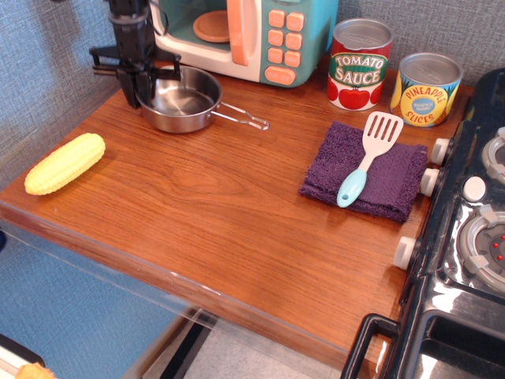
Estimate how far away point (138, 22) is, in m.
0.487
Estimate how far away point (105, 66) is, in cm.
53.9
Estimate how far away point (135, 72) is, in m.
0.538
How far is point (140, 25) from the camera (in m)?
0.494
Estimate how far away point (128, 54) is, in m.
0.517
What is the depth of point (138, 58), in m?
0.518
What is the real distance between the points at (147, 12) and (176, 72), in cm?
6.9
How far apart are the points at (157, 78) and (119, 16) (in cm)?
7.8
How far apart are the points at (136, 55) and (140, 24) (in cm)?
3.5
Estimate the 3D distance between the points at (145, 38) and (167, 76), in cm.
4.6
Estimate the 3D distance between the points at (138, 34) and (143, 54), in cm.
2.4
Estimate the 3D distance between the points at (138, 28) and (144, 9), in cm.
2.3
